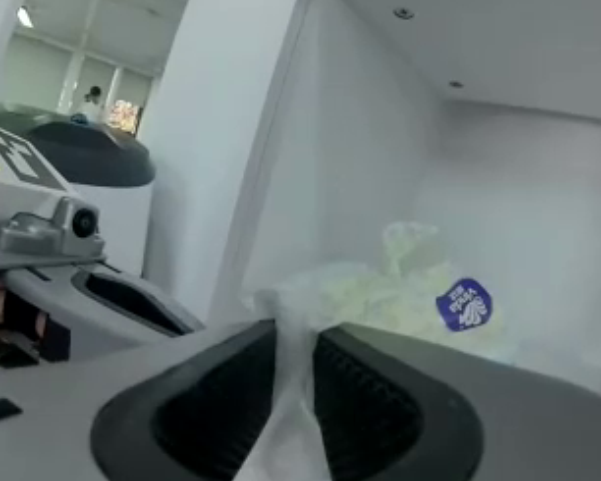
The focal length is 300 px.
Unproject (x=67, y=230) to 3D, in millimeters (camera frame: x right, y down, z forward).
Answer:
(-131, 0, 143)

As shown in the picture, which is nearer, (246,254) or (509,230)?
(246,254)

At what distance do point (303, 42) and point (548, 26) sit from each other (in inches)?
6.47

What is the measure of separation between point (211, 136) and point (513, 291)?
0.785 meters

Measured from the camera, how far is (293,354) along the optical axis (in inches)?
4.24

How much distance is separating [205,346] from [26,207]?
130 millimetres

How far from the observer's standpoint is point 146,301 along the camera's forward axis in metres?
0.161

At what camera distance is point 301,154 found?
0.201 meters

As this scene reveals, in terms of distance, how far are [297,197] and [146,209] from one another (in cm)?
68.4

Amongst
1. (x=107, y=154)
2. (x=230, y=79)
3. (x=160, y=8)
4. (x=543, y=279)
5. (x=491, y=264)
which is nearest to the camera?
(x=543, y=279)

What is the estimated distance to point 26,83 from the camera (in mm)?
3215

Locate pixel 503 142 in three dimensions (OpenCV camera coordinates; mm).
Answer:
(233, -102, 286)

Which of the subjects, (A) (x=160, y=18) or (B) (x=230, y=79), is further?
(A) (x=160, y=18)

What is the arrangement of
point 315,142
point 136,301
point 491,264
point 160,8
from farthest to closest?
point 160,8, point 491,264, point 315,142, point 136,301

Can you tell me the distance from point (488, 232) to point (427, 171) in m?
0.104

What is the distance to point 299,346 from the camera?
10.6 centimetres

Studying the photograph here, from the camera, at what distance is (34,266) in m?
0.115

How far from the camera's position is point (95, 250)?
16.8 cm

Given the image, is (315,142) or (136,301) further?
(315,142)

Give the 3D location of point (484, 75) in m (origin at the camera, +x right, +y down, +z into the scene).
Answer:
(0.173, -0.145, 0.221)

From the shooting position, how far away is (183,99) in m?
0.975

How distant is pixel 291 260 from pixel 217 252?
0.518 metres

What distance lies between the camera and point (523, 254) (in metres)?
0.280
